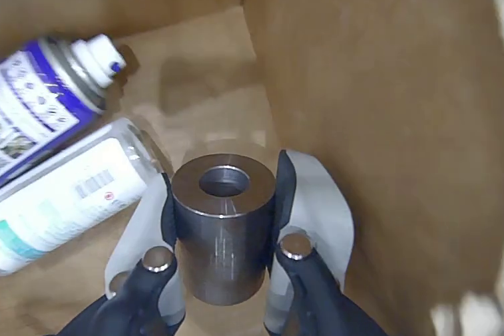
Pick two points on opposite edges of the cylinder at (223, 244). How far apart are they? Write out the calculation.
Actual size ≈ 5.7 cm
Opposite edges: (223, 154), (223, 305)
Apparent size = 305 - 154 = 151 px
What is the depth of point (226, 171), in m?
0.116
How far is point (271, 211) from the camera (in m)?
0.109
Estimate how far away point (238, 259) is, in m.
0.111
